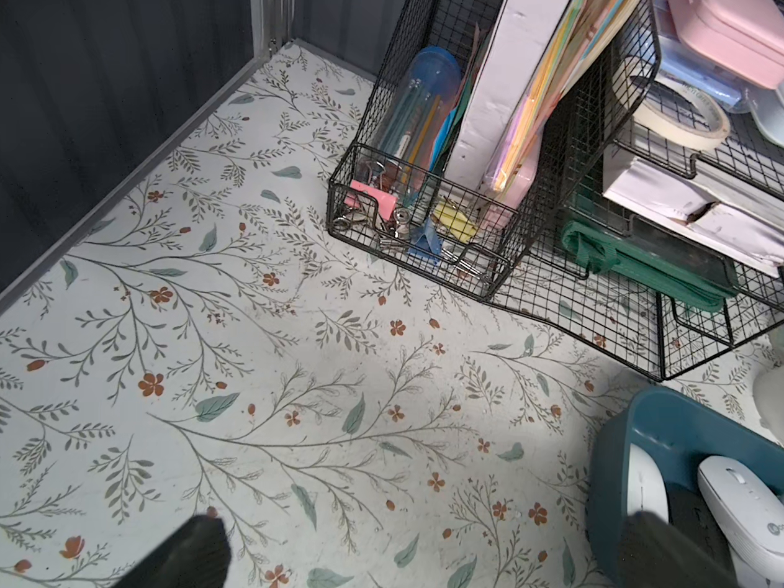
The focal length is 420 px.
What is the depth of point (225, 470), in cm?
31.0
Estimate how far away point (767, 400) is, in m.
0.478
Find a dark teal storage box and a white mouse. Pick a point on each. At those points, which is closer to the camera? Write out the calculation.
Dark teal storage box: pixel (663, 423), depth ≈ 40.4 cm
White mouse: pixel (763, 531), depth ≈ 34.5 cm
Comparison: 34.5 < 40.4
Closer to the camera: white mouse
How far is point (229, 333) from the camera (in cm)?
36.1
